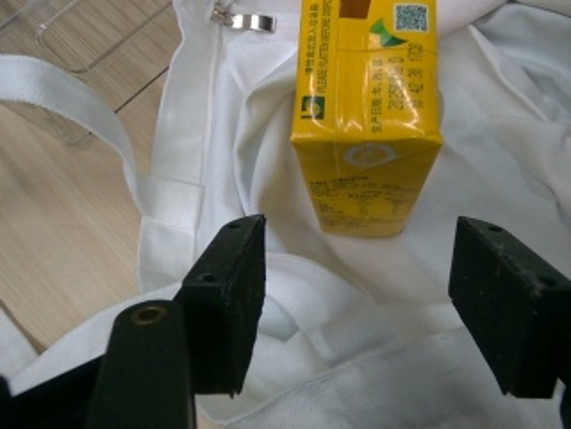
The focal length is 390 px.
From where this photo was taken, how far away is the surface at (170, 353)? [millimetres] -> 58
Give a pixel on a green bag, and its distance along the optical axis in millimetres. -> Not in the image
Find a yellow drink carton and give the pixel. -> (368, 115)
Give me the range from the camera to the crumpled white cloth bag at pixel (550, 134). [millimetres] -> 177
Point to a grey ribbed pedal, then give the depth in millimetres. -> Not in the image
